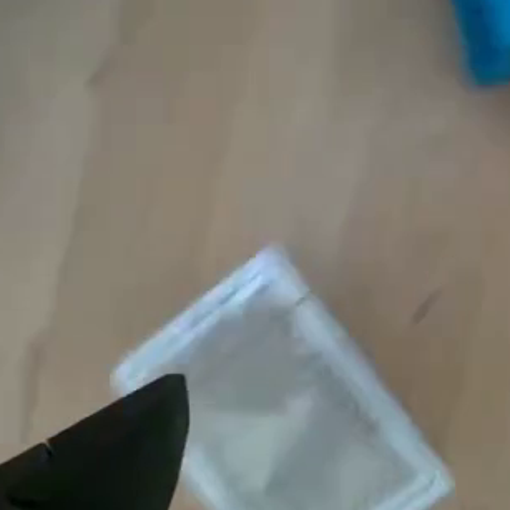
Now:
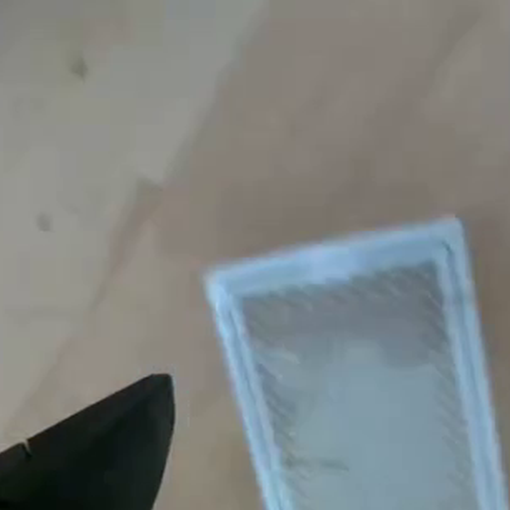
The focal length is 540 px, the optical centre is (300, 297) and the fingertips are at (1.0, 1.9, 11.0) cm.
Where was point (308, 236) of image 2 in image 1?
[175, 306]
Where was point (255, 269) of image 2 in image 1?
[146, 348]
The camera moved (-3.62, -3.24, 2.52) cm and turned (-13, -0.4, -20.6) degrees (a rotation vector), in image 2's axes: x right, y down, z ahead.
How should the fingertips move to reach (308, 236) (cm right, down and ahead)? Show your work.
Match in image 1: (175, 306)
Lens distortion: small
Corrected for the turn = (175, 306) rotated by (13, 0.4, 20.6) degrees = (202, 139)
Disparity in x = 202 − 308 = -106 px
Pixels from centre = 202 − 300 = -98 px
Depth = (focal length × move right − pixels from centre × move ahead) ÷ disparity = (540 × (-3.62) − (-98) × 2.52) ÷ (-106) = (-1954.8 − (-246.96)) ÷ (-106) = -1707.84 ÷ (-106) = 16.1 cm
Right of the camera = (x − centre x) × depth ÷ focal length = (308 − 300) × 16.1 ÷ 540 = 0.2 cm
Down from the camera = (y − centre y) × depth ÷ focal length = (236 − 297) × 16.1 ÷ 540 = -1.8 cm
Offset = (right, down, depth) − fingertips = (0.2, -1.8, 16.1) − (1.0, 1.9, 11.0) = (-0.8, -3.7, 5.1) cm
If I closed now, would that point be between the fingertips? no
